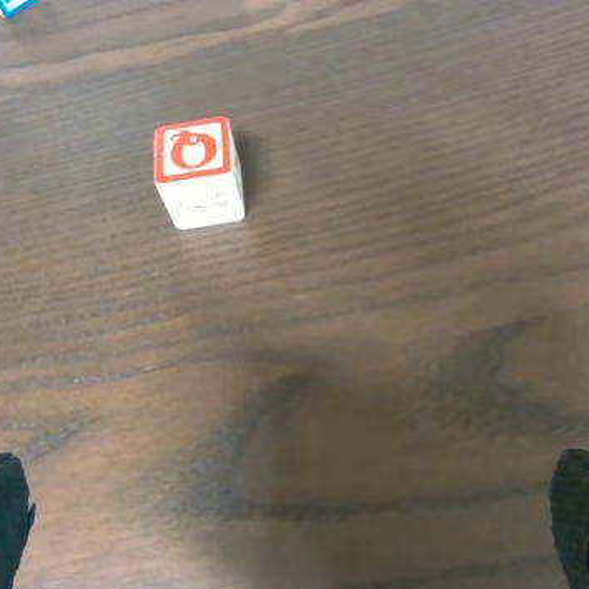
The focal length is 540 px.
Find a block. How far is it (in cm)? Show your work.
Pixel: (195, 152)
Edges: (188, 121), (205, 224)
Size in the image = √((205 - 188)² + (224 - 121)²) = 104 px
Real size ≈ 4.1 cm
Distance from the camera = focal length · real size / size in the image = 540 · 4.1 / 104 = 21.3 cm
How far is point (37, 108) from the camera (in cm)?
27.1
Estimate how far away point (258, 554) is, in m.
0.168
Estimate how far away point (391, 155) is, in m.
0.233
